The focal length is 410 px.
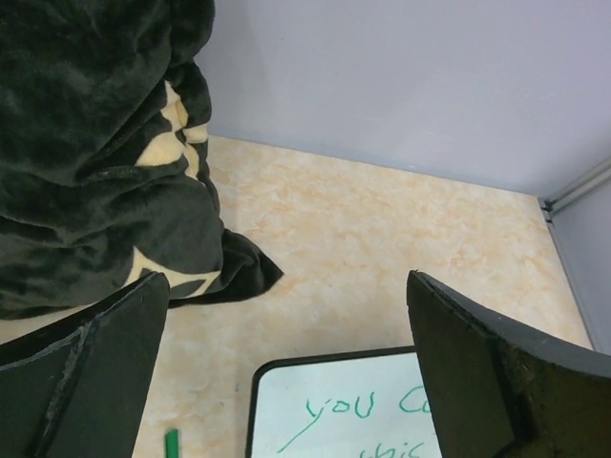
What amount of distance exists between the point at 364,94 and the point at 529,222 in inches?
17.14

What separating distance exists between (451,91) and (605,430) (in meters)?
0.653

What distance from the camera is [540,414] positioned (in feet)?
0.229

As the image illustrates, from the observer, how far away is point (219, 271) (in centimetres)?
51.9

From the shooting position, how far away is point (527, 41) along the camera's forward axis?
56.9 cm

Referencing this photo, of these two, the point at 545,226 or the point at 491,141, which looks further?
the point at 545,226

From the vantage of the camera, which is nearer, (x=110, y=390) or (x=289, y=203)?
(x=110, y=390)

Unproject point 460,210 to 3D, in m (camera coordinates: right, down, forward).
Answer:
(0.285, -0.034, 0.773)

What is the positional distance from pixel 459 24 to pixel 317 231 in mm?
343

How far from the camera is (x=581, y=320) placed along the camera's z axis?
2.416 feet

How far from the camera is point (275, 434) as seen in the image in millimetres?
375

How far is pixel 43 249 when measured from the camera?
35.6cm

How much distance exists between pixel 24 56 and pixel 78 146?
0.071m

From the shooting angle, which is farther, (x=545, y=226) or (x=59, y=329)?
(x=545, y=226)

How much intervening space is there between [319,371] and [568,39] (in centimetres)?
55.4

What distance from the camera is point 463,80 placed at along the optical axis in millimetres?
622

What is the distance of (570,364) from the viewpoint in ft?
0.217

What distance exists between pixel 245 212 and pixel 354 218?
181 millimetres

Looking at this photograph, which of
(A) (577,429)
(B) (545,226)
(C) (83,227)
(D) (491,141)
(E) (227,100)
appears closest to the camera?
(A) (577,429)

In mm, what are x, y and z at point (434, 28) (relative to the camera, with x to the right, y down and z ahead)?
(169, -264, 546)

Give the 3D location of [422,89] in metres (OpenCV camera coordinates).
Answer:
(0.176, -0.212, 0.632)

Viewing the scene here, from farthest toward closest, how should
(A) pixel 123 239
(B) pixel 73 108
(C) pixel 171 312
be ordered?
1. (C) pixel 171 312
2. (A) pixel 123 239
3. (B) pixel 73 108

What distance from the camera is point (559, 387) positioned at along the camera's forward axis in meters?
0.065
